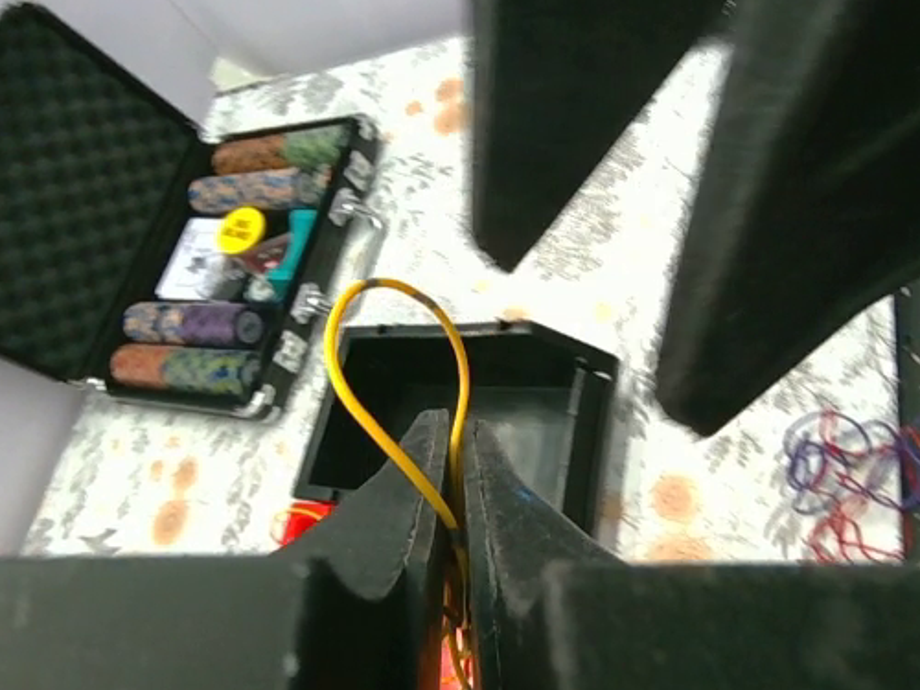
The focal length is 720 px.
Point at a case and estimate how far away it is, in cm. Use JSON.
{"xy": [39, 214], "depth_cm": 64.5}
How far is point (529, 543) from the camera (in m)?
0.082
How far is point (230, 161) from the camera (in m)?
0.723
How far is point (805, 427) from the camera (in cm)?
40.7
